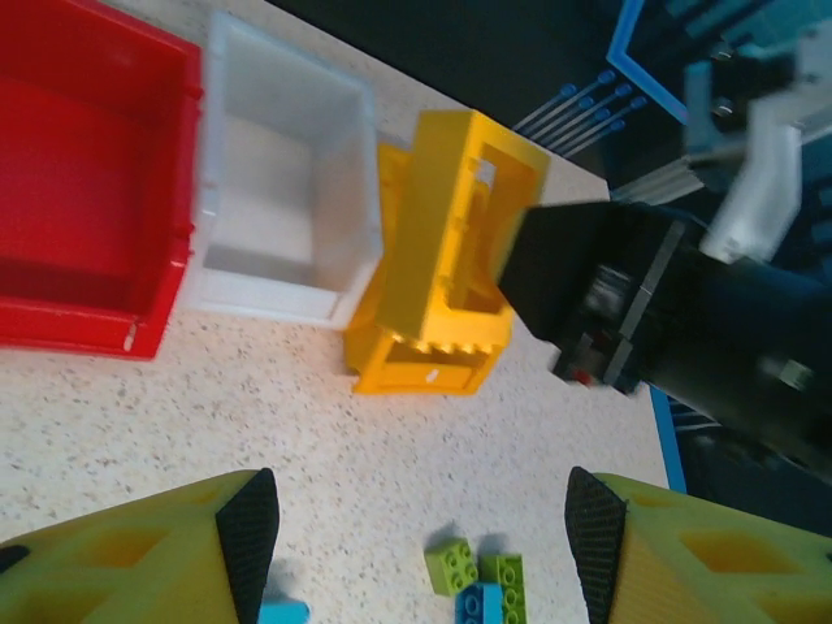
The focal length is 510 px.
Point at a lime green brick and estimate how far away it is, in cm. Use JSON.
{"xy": [451, 568], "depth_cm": 37.9}
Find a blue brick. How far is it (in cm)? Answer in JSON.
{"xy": [477, 603], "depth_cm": 38.3}
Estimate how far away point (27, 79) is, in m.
0.297
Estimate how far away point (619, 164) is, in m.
0.748
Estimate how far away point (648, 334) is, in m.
0.169
